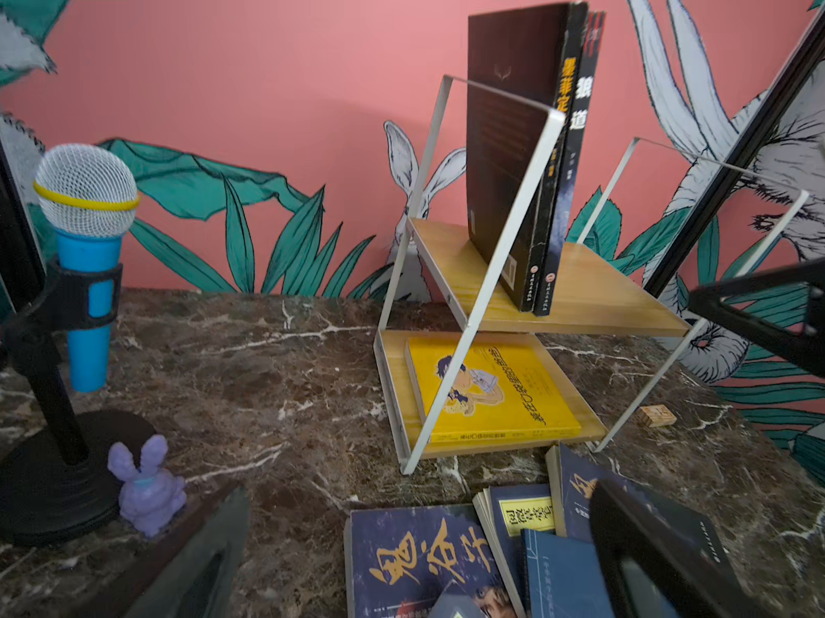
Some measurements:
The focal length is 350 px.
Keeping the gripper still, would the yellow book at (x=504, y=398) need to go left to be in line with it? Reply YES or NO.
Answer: YES.
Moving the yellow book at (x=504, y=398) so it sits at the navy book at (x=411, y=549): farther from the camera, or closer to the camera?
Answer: Closer.
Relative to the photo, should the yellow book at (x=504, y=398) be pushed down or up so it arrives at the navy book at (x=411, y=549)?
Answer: Down.
